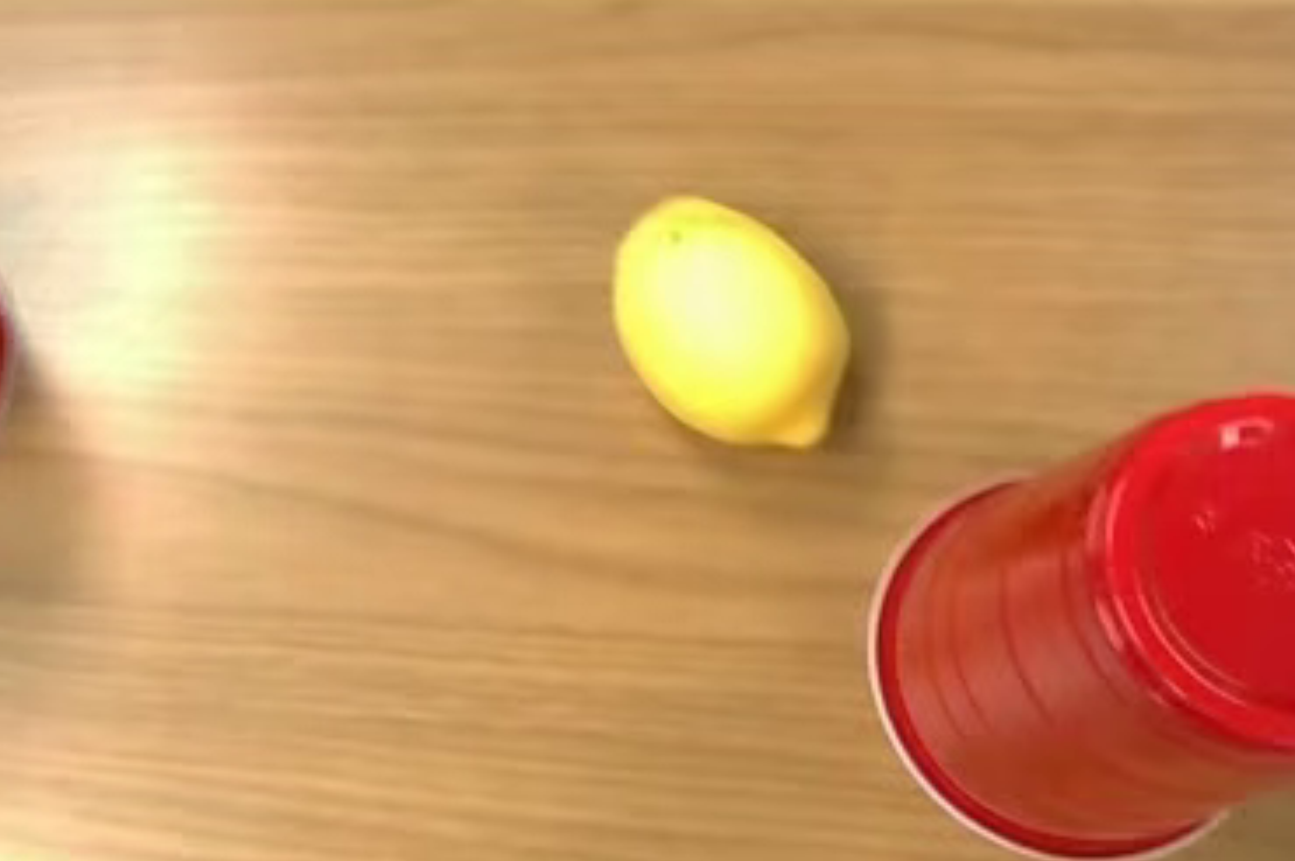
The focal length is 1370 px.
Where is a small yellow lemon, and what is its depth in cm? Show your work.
Position in the image: (733, 330)
Endpoints: (614, 286), (846, 363)
Apparent span = √((846 − 614)² + (363 − 286)²) = 244 px
Physical span ≈ 5.9 cm
Depth = focal length × physical span / apparent span = 1370 × 5.9 / 244 = 33.1 cm
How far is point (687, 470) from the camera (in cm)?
35.6
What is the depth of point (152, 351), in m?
0.38
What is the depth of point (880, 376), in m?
0.36
